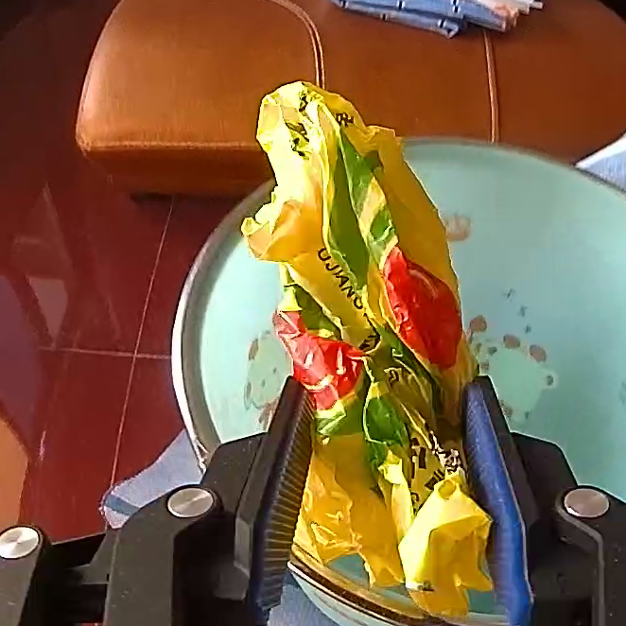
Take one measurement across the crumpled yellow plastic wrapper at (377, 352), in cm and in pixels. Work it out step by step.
Physical span: about 3.6 cm
Opposite edges: (292, 366), (467, 338)
Span in the image = sqrt((467 - 292)^2 + (366 - 338)^2) = 177 px
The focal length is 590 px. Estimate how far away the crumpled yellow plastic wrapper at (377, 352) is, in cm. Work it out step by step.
Distance from the camera = focal length * physical span / span in the image = 590 * 3.6 / 177 = 12.0 cm
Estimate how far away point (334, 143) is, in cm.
11.9
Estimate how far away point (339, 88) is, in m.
0.796
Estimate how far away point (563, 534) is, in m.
0.071
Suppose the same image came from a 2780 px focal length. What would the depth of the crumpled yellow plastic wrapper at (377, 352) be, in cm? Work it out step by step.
Distance from the camera = focal length * physical span / span in the image = 2780 * 3.6 / 177 = 56.5 cm
